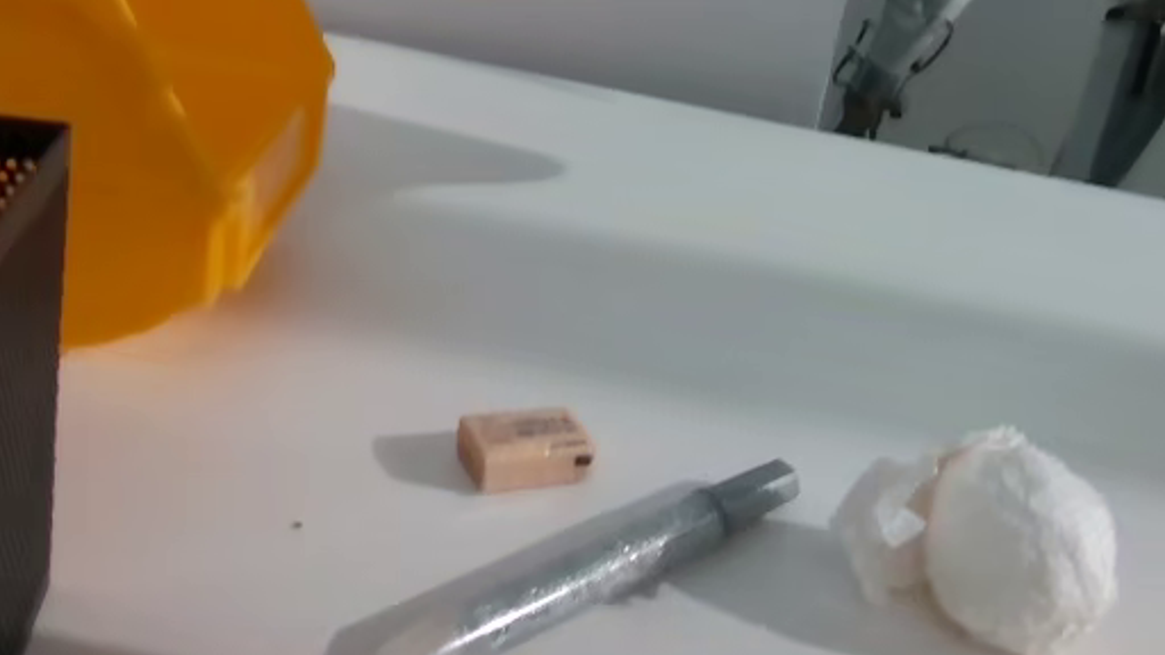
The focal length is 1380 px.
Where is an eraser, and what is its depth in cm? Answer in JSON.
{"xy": [535, 449], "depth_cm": 36.7}
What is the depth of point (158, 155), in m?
0.357
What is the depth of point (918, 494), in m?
0.332
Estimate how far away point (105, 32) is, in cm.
34.4
